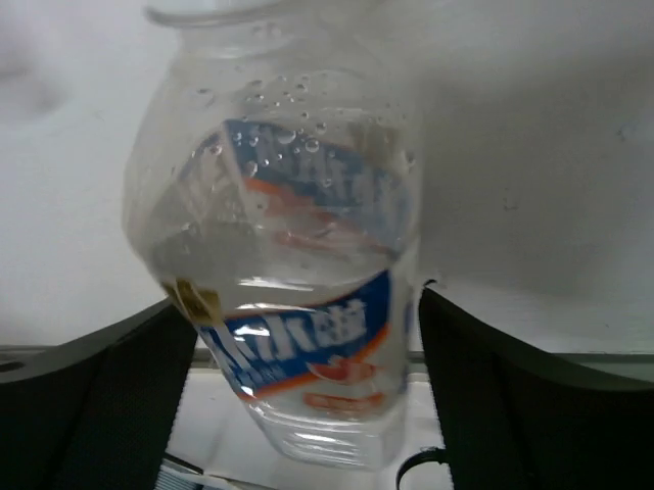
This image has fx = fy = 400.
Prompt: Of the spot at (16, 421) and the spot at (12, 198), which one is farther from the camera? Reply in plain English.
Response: Between the spot at (12, 198) and the spot at (16, 421), the one lying at greater depth is the spot at (12, 198).

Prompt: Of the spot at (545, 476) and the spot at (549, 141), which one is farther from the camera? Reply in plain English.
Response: Between the spot at (549, 141) and the spot at (545, 476), the one lying at greater depth is the spot at (549, 141).

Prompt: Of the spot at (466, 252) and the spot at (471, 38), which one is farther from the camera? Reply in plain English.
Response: Between the spot at (471, 38) and the spot at (466, 252), the one lying at greater depth is the spot at (466, 252).

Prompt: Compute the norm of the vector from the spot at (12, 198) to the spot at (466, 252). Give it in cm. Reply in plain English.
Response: The straight-line distance between the spot at (12, 198) and the spot at (466, 252) is 22.1 centimeters.

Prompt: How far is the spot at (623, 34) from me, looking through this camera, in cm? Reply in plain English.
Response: The range from the camera to the spot at (623, 34) is 8.4 centimeters.

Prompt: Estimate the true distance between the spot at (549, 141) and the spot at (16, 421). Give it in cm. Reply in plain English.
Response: The Euclidean distance from the spot at (549, 141) to the spot at (16, 421) measures 13.0 centimeters.

